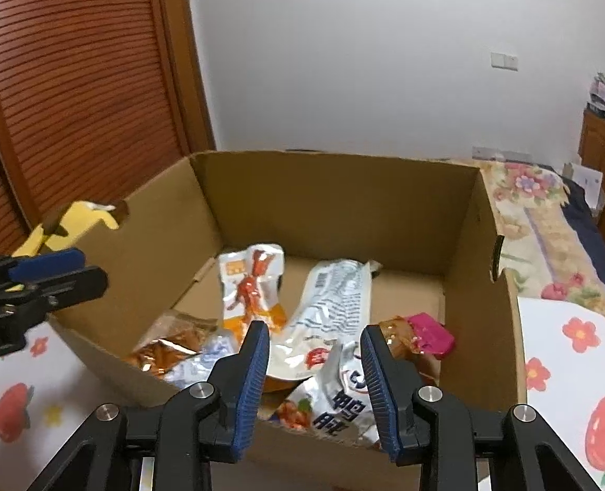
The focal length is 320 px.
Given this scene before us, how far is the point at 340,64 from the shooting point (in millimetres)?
1682

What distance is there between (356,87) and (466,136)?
73.7 centimetres

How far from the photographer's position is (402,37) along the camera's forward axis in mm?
1471

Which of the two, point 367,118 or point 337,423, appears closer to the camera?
point 337,423

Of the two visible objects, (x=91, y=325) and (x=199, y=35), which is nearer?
(x=91, y=325)

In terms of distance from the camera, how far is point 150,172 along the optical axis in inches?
40.20

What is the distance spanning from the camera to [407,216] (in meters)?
0.286

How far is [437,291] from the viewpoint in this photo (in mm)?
293

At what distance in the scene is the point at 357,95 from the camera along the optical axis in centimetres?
177.2

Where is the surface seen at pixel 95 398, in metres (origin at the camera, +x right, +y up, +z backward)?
(-0.193, -0.140, -0.227)

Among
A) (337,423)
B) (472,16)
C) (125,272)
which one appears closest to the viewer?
(337,423)

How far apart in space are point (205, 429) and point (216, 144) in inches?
94.24

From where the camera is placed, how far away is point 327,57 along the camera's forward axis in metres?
1.676

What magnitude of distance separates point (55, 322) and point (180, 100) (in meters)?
1.149

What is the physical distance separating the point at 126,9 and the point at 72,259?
1.053 metres

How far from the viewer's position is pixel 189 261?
1.113 ft

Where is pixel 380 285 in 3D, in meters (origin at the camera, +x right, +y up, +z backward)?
(0.077, -0.040, -0.310)

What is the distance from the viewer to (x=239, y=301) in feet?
0.985

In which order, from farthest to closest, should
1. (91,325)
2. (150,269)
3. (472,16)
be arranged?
(472,16) > (150,269) > (91,325)

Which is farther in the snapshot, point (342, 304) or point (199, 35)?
point (199, 35)

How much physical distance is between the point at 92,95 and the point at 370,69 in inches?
58.59

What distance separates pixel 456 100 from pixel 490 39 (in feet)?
1.476

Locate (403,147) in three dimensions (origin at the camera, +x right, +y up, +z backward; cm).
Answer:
(62.6, 61.4, -188.4)
